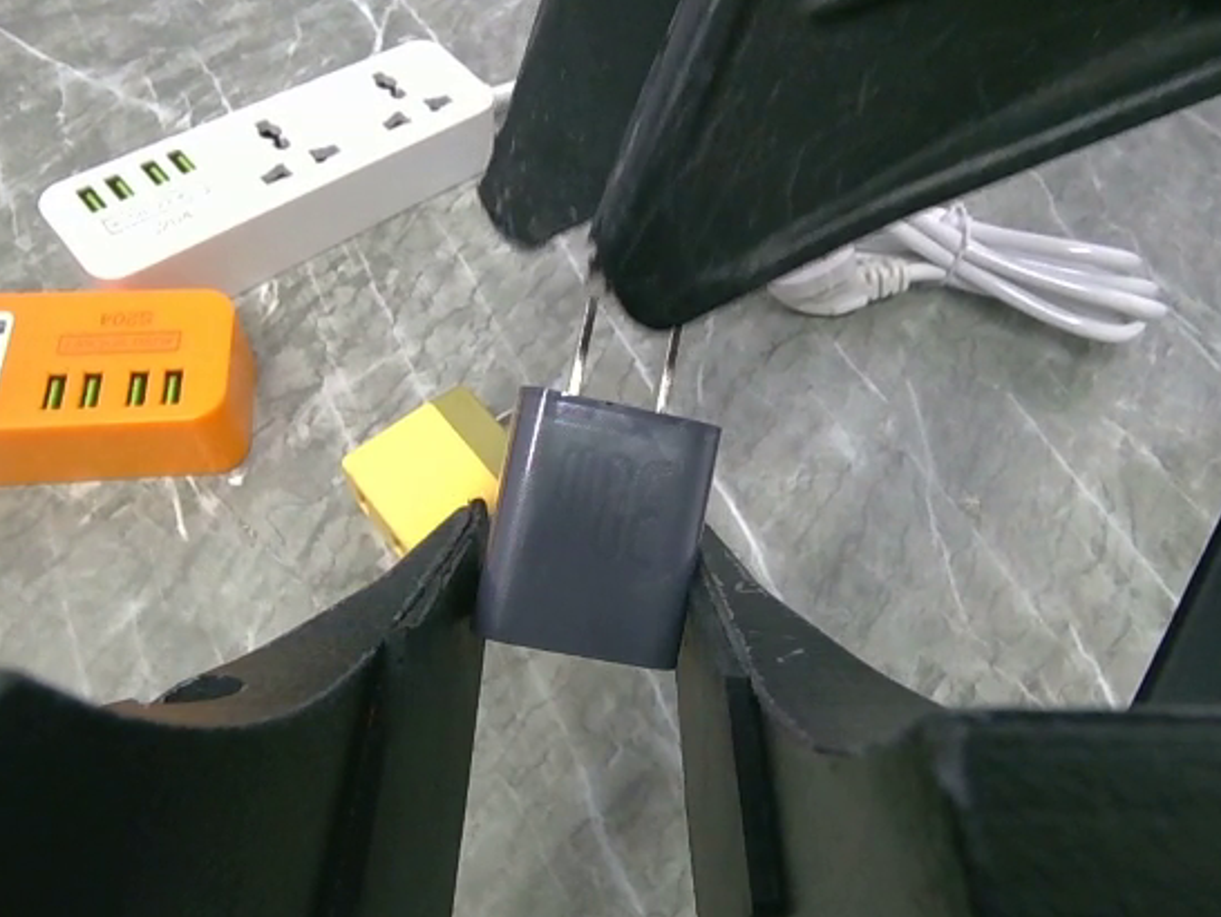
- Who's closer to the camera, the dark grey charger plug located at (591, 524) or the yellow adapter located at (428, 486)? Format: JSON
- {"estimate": "dark grey charger plug"}
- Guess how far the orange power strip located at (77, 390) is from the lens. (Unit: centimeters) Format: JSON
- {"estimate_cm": 24.7}
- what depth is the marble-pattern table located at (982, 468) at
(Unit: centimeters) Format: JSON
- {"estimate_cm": 31.4}
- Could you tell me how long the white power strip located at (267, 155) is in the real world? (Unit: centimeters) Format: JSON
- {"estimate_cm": 15.4}
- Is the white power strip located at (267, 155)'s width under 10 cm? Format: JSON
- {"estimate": true}
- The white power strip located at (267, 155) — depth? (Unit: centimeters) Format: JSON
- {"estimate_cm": 30.4}
